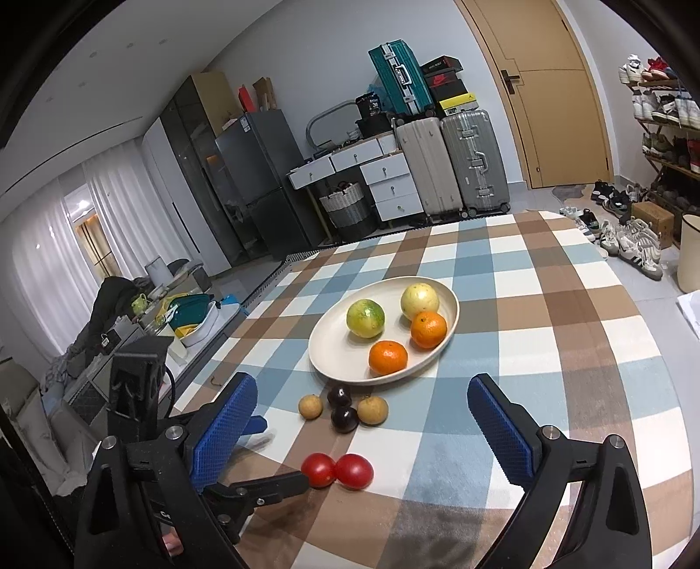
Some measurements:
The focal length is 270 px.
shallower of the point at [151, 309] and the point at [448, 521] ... the point at [448, 521]
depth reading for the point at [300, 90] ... 2.41 m
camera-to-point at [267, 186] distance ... 2.71 m
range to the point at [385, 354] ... 0.32 m
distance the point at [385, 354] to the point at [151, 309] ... 1.68 m
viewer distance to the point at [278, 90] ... 2.47 m
